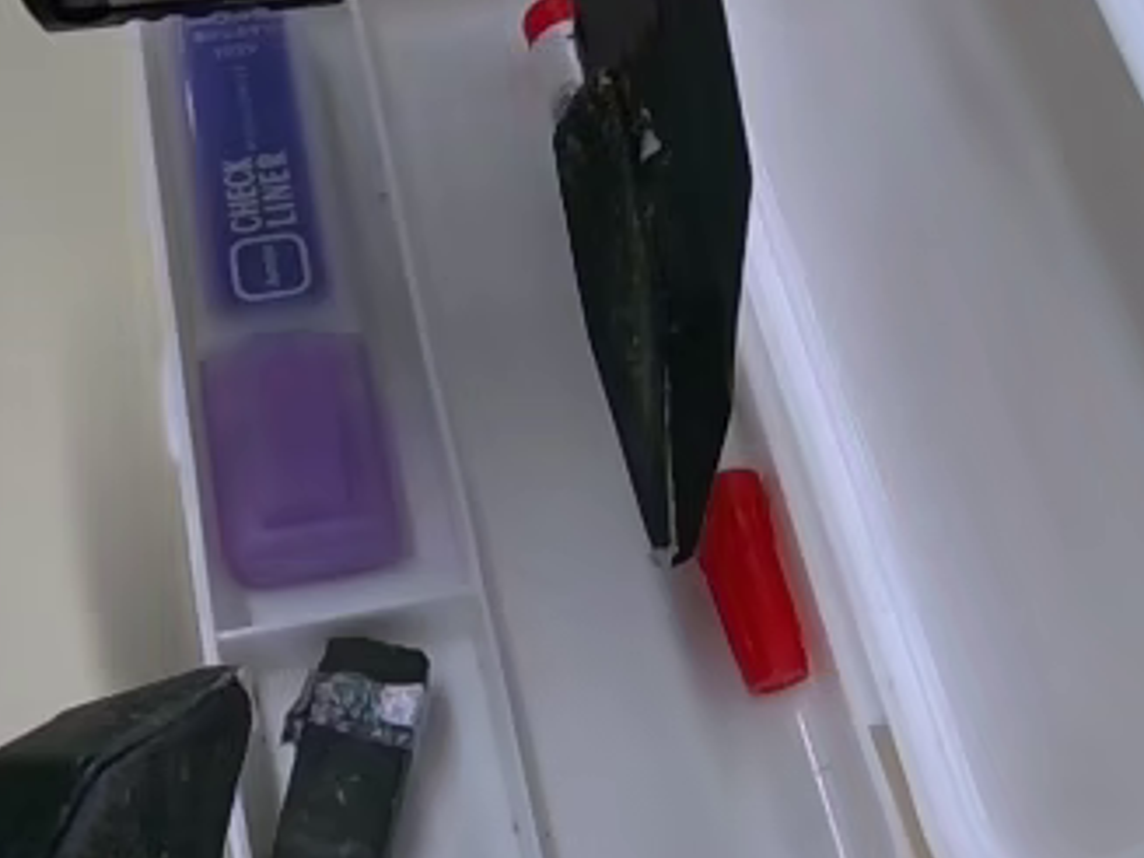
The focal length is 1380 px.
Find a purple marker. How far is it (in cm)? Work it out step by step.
Pixel: (309, 506)
Edges: (275, 332), (321, 577)
Span in the image = √((321 − 275)² + (577 − 332)²) = 249 px
Real span ≈ 3.7 cm
Distance = focal length × real span ÷ span in the image = 1380 × 3.7 ÷ 249 = 20.5 cm
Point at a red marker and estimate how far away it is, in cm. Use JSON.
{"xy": [743, 572], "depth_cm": 21.1}
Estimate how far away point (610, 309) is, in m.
0.159
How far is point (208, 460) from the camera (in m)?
0.200
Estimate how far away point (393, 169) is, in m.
0.237
